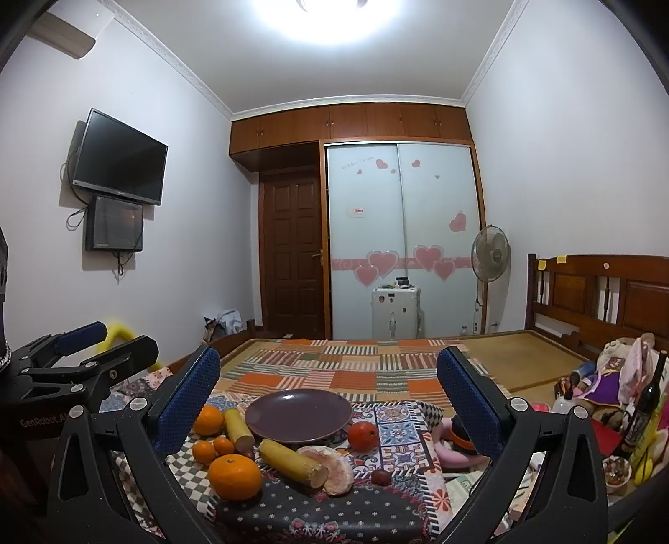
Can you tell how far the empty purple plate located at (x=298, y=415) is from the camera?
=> 0.43 meters
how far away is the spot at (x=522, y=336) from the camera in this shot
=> 1.25 meters
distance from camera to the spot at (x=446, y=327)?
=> 2.19 meters
